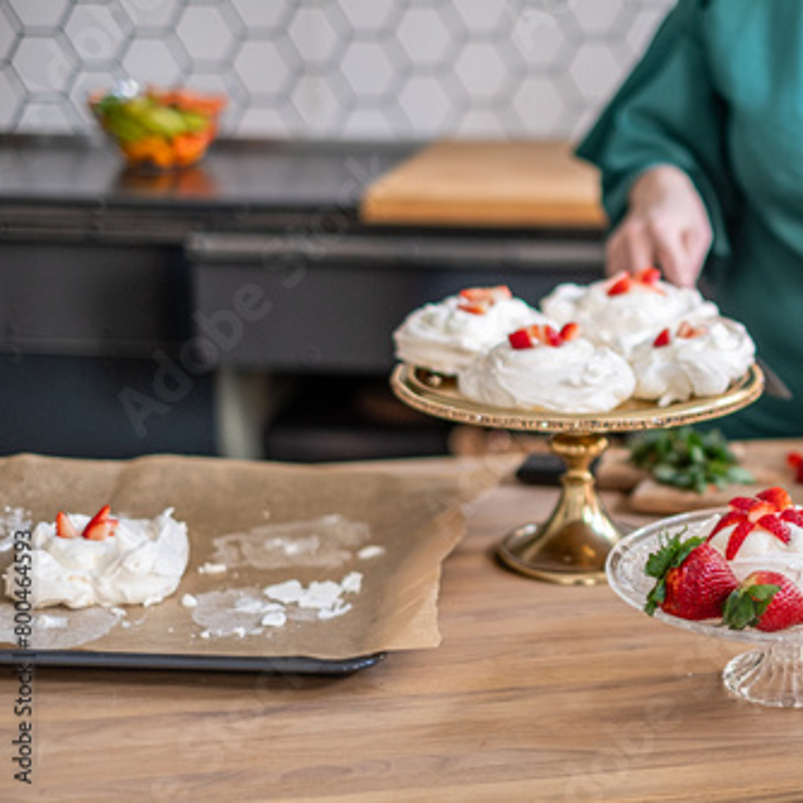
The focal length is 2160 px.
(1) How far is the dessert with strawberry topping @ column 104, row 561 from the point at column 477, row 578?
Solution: 0.26 meters.
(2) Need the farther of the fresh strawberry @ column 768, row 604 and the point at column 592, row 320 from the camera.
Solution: The point at column 592, row 320.
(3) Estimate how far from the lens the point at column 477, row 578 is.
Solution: 1.54 meters.
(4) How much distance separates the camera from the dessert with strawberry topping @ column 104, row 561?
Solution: 1.43 meters.
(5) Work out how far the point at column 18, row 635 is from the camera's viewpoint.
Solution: 1.38 meters.
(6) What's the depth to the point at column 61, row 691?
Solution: 1.36 meters.
